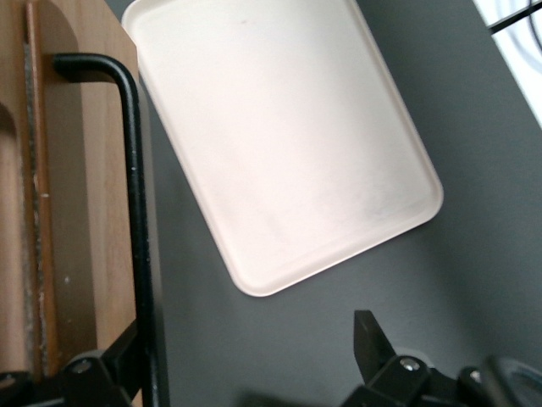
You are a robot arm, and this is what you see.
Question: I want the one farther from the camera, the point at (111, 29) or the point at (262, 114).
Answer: the point at (262, 114)

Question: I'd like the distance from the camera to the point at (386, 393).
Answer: 8.2 centimeters

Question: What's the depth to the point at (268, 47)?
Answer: 39.8 centimeters

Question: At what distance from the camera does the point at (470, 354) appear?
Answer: 40.0 centimeters

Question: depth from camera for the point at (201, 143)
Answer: 39.3 centimeters

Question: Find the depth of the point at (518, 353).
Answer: 40.2 centimeters

